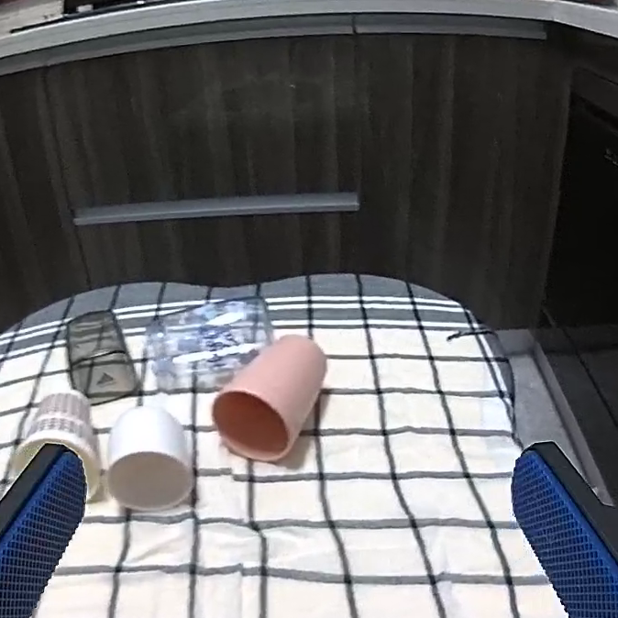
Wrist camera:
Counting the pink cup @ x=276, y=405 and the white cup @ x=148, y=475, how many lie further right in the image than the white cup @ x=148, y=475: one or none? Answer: one
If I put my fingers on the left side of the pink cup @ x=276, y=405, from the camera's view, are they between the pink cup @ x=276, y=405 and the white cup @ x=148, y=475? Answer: yes
